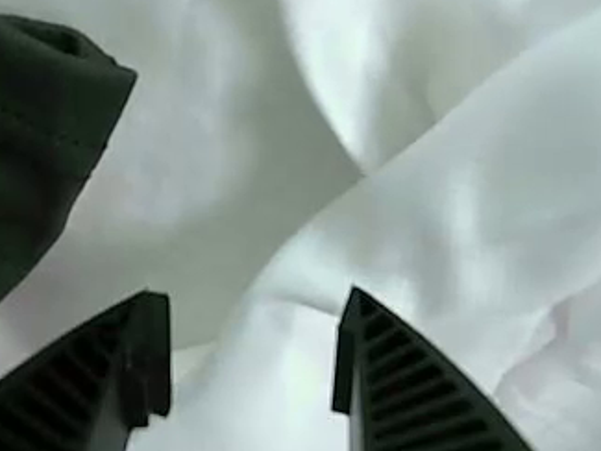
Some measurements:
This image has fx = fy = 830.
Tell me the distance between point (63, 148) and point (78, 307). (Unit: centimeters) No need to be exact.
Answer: about 5 cm
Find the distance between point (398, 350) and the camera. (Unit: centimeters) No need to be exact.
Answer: about 11 cm
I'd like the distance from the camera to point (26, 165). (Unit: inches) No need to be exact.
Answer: about 5 in
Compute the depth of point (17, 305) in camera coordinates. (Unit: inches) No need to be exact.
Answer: about 6 in
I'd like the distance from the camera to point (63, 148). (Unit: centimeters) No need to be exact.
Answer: about 12 cm
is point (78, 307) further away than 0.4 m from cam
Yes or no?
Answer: no
